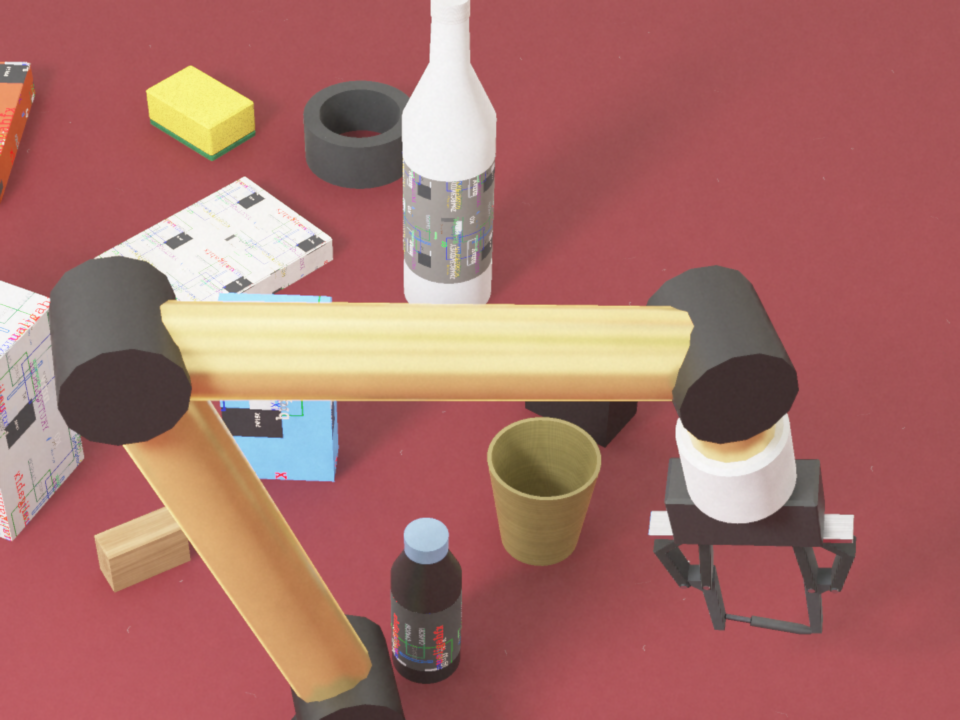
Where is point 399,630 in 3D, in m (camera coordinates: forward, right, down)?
(1.325, -0.056, 0.189)

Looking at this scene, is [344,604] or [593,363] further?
[344,604]

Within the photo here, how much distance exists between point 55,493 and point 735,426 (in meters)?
0.646

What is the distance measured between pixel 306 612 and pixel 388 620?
263 mm

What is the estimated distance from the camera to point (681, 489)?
1159 mm

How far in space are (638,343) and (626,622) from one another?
0.429 metres

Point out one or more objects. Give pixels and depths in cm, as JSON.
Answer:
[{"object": "cup", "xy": [542, 472], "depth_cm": 145.4}]

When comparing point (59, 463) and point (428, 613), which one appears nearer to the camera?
point (428, 613)

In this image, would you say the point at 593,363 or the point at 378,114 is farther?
the point at 378,114

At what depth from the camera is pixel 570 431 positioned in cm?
142.4

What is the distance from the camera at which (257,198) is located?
171.2cm

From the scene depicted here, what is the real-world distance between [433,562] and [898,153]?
76.9cm

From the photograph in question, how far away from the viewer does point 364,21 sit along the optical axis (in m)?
1.966

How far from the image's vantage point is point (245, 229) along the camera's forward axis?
168.0cm

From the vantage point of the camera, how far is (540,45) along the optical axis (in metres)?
1.940

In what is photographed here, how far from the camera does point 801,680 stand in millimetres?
1363

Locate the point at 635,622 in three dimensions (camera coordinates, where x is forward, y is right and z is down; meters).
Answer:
(1.399, 0.115, 0.193)

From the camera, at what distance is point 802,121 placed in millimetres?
1854
